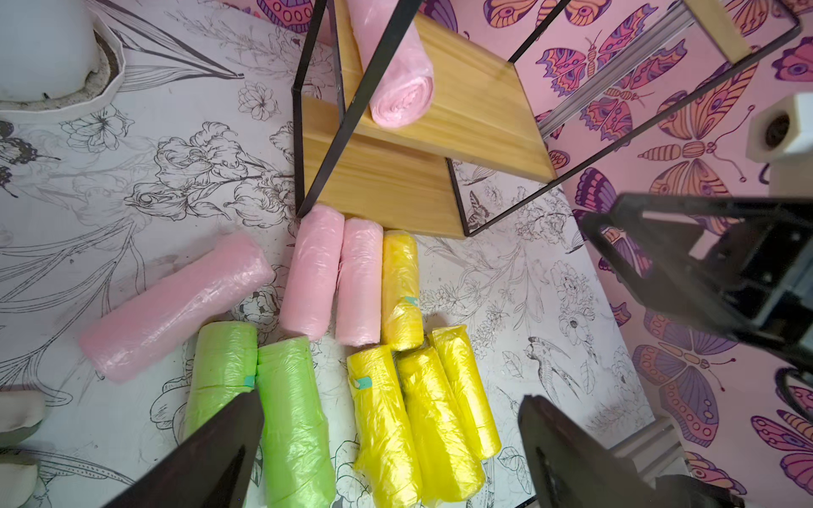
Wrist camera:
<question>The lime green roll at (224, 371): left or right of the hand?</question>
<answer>left</answer>
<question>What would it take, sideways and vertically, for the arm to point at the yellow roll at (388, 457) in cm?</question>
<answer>left: 0.5, down: 19.6</answer>
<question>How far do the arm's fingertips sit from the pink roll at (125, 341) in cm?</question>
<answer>23.1</answer>
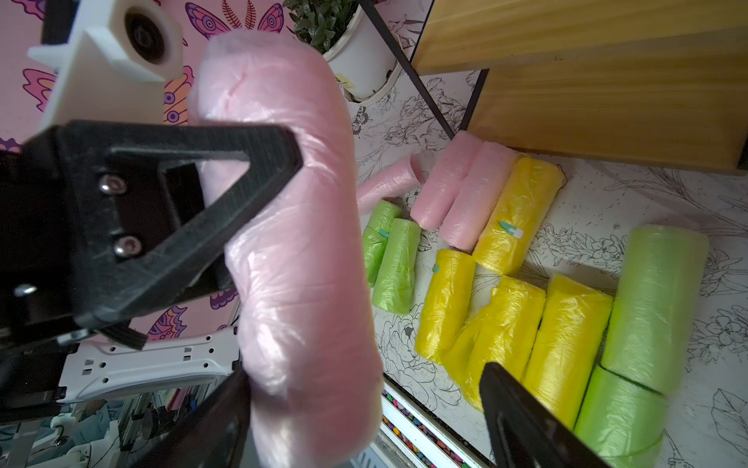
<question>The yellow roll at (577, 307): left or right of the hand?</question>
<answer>right</answer>
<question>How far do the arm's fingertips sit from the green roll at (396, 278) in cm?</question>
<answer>30.2</answer>
